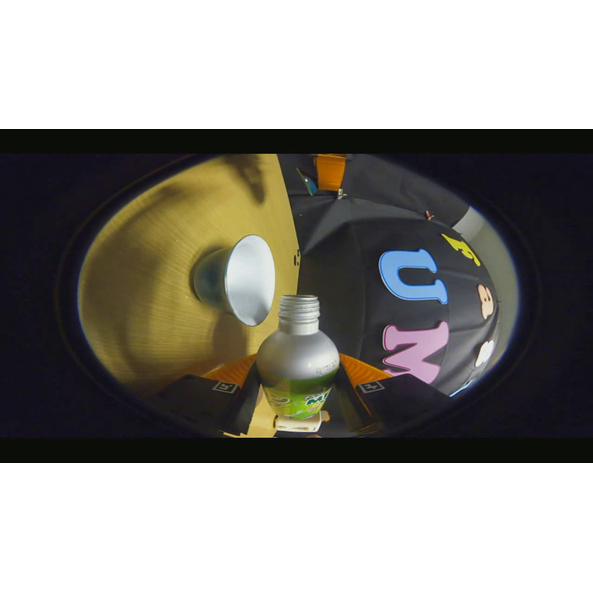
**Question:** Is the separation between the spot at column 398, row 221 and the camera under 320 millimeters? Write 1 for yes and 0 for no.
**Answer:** 0

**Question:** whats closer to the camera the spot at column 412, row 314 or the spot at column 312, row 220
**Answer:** The spot at column 412, row 314 is in front.

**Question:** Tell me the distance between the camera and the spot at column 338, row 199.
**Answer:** I'd say 477 millimeters.

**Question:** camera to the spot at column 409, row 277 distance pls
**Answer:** The camera is 470 millimeters from the spot at column 409, row 277.

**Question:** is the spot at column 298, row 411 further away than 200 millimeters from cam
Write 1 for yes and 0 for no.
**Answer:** 0

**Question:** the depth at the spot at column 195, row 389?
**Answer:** I'd say 53 millimeters.

